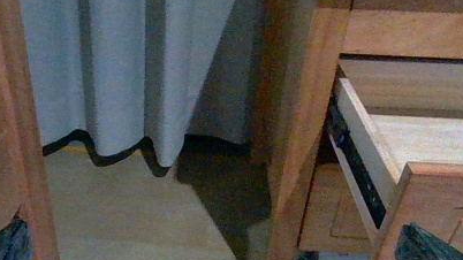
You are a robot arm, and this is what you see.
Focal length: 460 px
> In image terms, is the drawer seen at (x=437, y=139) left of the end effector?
No.
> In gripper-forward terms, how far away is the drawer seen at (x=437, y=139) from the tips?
I'd say 12.5 in.
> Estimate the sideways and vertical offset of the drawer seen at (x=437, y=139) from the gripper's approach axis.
Shift 10.1 in right and 6.1 in down.
